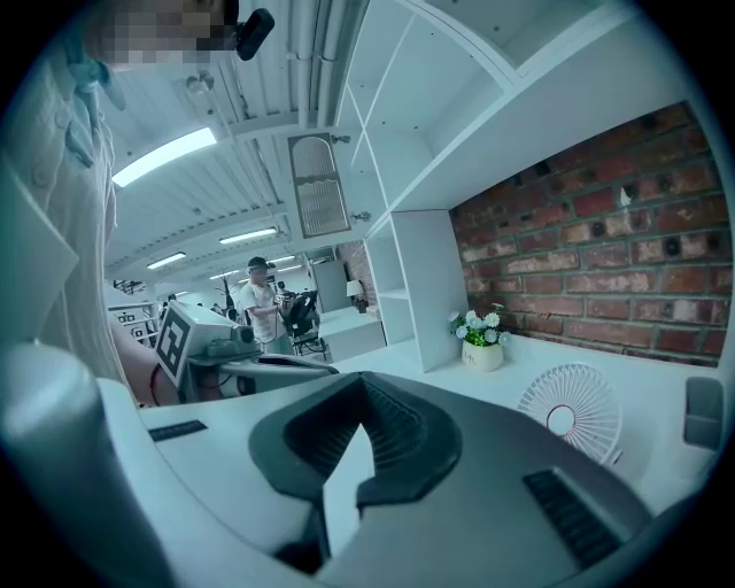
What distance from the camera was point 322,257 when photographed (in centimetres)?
346.5

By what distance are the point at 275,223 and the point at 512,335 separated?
13.034 feet

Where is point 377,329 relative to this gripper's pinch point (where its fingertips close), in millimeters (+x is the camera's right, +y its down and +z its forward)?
(97, 276, 1328)

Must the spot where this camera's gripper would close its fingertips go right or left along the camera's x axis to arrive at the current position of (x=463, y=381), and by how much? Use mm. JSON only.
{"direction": "right", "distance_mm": 273}

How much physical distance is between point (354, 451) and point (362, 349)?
110.6 centimetres

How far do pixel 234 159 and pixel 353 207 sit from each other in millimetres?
2136

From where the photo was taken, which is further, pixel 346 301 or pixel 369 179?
pixel 346 301

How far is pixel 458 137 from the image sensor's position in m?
0.200

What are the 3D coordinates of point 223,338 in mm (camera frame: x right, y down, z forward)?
(-155, 53, 154)

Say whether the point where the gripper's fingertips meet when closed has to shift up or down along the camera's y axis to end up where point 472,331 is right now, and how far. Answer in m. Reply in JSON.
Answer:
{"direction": "down", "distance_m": 0.059}

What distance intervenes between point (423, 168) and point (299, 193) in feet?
1.717

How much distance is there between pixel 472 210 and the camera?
20.48 inches

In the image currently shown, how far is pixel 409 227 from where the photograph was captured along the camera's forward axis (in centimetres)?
49.4

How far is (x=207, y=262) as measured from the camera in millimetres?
3723

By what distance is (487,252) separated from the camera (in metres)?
0.513

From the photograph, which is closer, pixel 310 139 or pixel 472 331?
pixel 472 331

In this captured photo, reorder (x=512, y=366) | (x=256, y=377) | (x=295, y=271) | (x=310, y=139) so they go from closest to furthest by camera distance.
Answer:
(x=256, y=377) < (x=512, y=366) < (x=310, y=139) < (x=295, y=271)

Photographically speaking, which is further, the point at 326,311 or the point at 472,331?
the point at 326,311

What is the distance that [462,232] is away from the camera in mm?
594

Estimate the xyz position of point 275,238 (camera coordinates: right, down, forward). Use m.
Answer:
(-2.252, -1.269, 3.911)

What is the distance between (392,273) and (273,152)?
2.272 meters

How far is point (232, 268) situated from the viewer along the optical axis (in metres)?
4.199

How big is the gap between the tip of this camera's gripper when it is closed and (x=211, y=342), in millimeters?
149

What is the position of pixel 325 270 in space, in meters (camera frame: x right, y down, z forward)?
(-0.660, -0.312, 2.751)

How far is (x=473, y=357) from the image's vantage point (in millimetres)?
441

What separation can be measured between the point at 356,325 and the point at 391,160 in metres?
1.212

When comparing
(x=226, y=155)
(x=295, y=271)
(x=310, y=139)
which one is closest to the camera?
(x=310, y=139)
